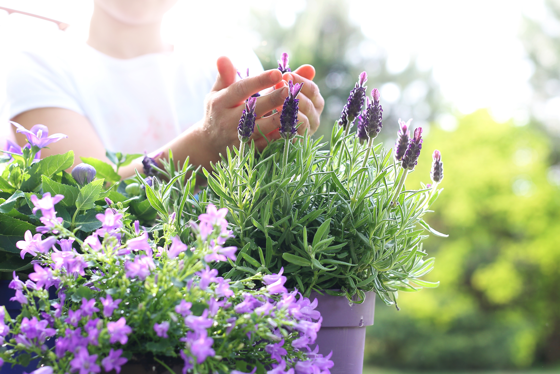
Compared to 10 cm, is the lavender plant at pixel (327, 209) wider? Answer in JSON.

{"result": true}

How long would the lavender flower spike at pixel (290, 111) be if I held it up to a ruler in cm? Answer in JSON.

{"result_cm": 5.7}

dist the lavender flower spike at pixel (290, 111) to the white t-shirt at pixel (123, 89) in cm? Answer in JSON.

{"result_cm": 73.4}

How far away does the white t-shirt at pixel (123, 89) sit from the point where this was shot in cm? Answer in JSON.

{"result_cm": 120.2}

